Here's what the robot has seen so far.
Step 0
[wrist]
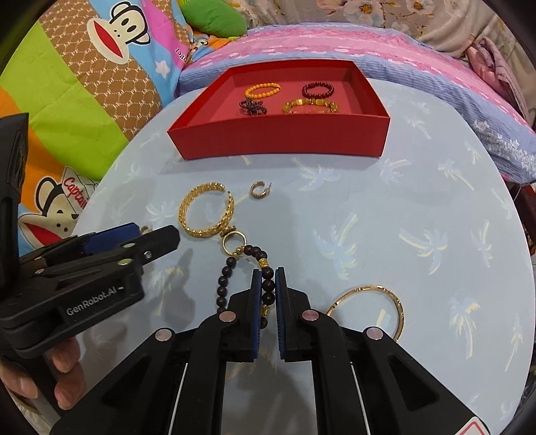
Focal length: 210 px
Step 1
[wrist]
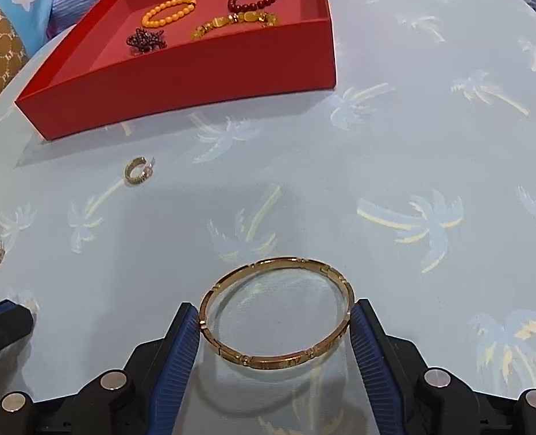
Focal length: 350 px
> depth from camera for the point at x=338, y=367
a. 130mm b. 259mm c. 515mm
a
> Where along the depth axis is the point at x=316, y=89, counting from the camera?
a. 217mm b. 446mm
a
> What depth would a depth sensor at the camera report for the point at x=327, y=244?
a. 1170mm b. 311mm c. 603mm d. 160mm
d
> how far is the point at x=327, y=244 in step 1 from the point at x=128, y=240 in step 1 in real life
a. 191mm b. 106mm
b
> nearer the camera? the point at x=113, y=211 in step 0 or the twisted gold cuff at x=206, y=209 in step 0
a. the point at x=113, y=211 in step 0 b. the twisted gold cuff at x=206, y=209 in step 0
b
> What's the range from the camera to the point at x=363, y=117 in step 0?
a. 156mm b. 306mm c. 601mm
a
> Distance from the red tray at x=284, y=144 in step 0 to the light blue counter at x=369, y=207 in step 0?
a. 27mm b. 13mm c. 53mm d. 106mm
d
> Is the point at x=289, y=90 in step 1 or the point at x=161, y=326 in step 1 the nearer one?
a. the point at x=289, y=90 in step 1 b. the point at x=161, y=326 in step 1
b
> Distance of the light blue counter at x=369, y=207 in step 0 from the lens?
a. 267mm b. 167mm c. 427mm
b
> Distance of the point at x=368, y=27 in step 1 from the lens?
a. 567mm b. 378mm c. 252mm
c
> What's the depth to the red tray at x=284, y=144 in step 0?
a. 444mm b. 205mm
b
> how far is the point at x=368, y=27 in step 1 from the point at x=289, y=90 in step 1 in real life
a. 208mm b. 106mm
b
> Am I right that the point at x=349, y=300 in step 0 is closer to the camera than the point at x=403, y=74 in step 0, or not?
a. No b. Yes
b
